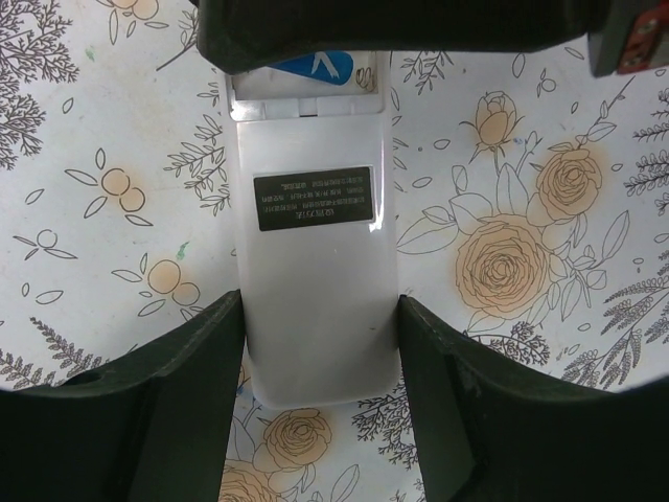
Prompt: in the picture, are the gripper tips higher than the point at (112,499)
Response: yes

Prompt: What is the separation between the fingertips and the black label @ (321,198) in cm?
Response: 4.0 cm

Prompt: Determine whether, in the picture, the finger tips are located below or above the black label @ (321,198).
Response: below

